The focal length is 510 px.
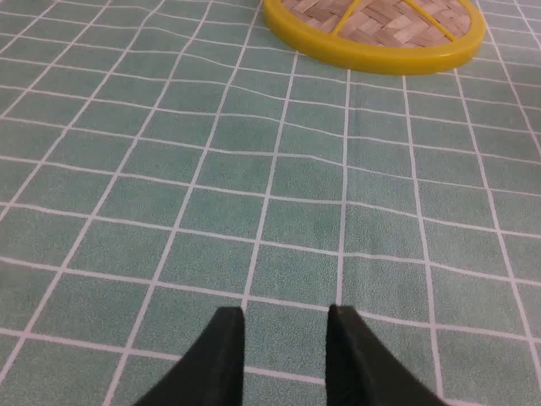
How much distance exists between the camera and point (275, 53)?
47.2 cm

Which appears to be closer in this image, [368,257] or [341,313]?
[341,313]

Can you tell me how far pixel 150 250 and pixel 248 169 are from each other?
0.312ft

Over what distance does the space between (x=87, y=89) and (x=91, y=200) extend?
13.0 cm

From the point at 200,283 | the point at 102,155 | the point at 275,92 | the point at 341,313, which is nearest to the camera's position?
the point at 341,313

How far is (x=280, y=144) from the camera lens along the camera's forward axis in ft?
1.21

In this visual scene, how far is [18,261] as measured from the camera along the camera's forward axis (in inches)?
10.38

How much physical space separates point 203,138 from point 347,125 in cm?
11.4

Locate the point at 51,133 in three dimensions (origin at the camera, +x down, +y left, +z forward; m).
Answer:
(-0.047, 0.149, 0.347)

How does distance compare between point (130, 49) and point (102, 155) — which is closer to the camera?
point (102, 155)

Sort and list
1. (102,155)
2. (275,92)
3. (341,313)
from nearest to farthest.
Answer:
(341,313) → (102,155) → (275,92)

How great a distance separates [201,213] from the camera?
1.001 feet

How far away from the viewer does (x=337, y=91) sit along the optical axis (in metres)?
0.43

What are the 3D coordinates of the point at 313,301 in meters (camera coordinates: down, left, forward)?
(0.052, -0.023, 0.265)

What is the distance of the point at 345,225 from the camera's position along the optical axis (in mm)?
311

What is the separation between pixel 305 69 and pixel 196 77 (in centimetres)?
9.8

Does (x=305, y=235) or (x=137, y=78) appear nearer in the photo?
(x=305, y=235)

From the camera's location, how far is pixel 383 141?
0.39 meters

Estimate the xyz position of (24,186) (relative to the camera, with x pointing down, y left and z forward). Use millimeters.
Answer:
(-10, 147, 306)

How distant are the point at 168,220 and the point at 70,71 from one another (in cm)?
19.1

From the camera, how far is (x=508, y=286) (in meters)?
0.29

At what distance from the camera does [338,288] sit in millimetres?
273

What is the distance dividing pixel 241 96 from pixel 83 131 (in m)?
0.13
